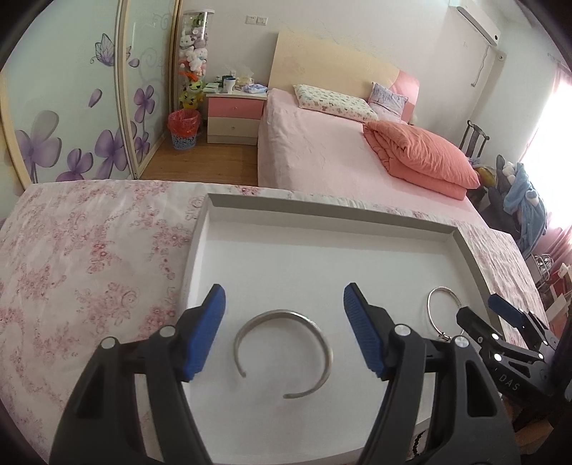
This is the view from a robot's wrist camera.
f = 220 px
**Question:** Where along the depth axis is pixel (154, 204), counting from the camera? Give it in inches. Tell me briefly.
**Answer:** 8.2 inches from the camera.

**Question:** For this image, determine the depth of pixel (151, 329). Give it in inches. Answer in a sentence.
**Answer:** The depth is 5.1 inches.

**Question:** Which one is more distant from the lens: pixel (469, 249) or pixel (332, 392)? Tell me briefly.
**Answer:** Pixel (469, 249), by depth.

**Question:** Which is the far one, pixel (392, 228) or pixel (197, 68)? Answer in a sentence.
**Answer:** Pixel (197, 68), it's more distant.

